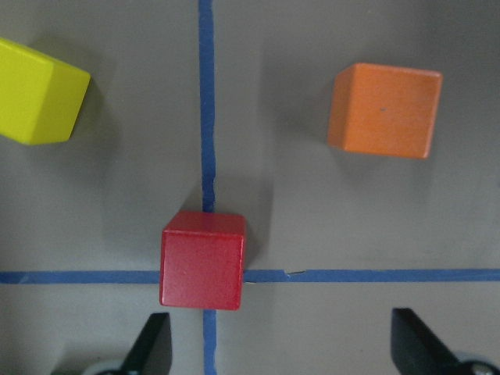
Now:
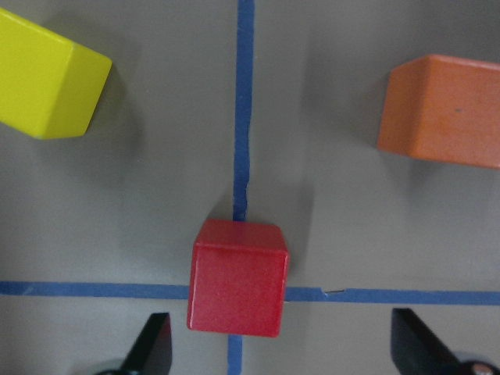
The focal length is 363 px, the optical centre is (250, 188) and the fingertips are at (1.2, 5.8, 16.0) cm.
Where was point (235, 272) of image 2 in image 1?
[198, 254]
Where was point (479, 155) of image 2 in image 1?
[403, 148]
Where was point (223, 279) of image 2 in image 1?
[188, 260]
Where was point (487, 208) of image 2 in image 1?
[427, 194]
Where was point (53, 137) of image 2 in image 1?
[39, 142]
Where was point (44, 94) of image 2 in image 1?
[30, 107]
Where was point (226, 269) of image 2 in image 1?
[191, 251]
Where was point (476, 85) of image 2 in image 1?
[397, 88]
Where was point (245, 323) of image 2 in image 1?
[209, 298]
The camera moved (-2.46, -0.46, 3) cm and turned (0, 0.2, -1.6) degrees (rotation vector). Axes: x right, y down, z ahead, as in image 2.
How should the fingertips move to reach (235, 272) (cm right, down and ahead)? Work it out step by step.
In image 1: (198, 254)
Lens distortion: small
With the camera's turn undone = (198, 254) rotated by (0, -0.2, 1.6) degrees = (195, 253)
Disparity in x = 195 - 235 = -40 px
Pixels from centre = 195 - 250 = -55 px
Depth = (focal length * move right - pixels from centre * move ahead) / disparity = (363 * (-2.46) - (-55) * 3) / (-40) = (-892.98 - (-165)) / (-40) = -727.98 / (-40) = 18.2 cm
Right of the camera = (x - centre x) * depth / focal length = (235 - 250) * 18.2 / 363 = -0.8 cm
Down from the camera = (y - centre y) * depth / focal length = (272 - 188) * 18.2 / 363 = 4.2 cm
From the fingertips = (right, down, depth) - fingertips = (-0.8, 4.2, 18.2) - (1.2, 5.8, 16.0) = (-2.0, -1.6, 2.2) cm
Between the fingers? no
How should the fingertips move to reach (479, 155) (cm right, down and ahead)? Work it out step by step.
In image 1: (403, 148)
Lens distortion: small
With the camera's turn undone = (403, 148) rotated by (0, -0.2, 1.6) degrees = (403, 152)
Disparity in x = 403 - 479 = -76 px
Pixels from centre = 403 - 250 = 153 px
Depth = (focal length * move right - pixels from centre * move ahead) / disparity = (363 * (-2.46) - 153 * 3) / (-76) = (-892.98 - 459) / (-76) = -1351.98 / (-76) = 17.8 cm
Right of the camera = (x - centre x) * depth / focal length = (479 - 250) * 17.8 / 363 = 11.2 cm
Down from the camera = (y - centre y) * depth / focal length = (155 - 188) * 17.8 / 363 = -1.6 cm
From the fingertips = (right, down, depth) - fingertips = (11.2, -1.6, 17.8) - (1.2, 5.8, 16.0) = (10.0, -7.4, 1.8) cm
Between the fingers? no
